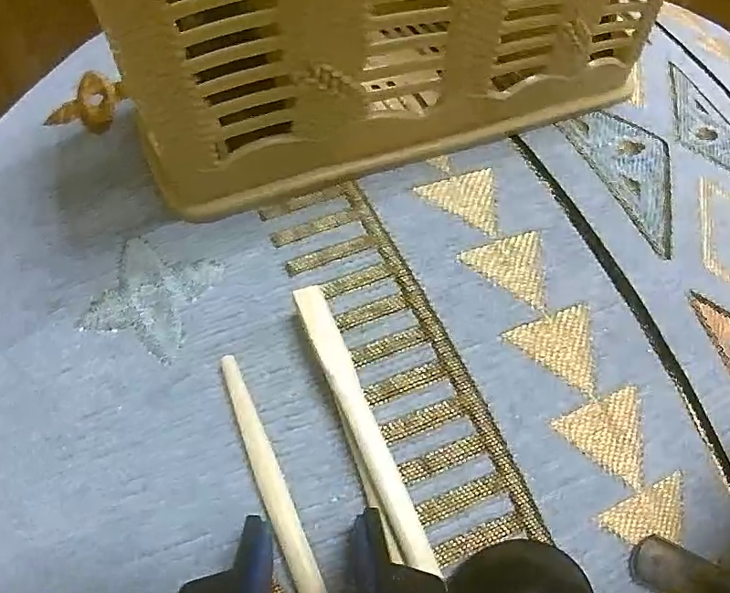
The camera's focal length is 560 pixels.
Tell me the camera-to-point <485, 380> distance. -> 14.4 centimetres
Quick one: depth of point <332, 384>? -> 14.1 centimetres
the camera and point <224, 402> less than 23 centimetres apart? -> yes
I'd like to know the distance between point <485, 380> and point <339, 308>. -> 4.4 centimetres
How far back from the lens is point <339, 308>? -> 15.3 centimetres
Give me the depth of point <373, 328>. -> 15.0 centimetres
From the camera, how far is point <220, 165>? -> 15.6 centimetres
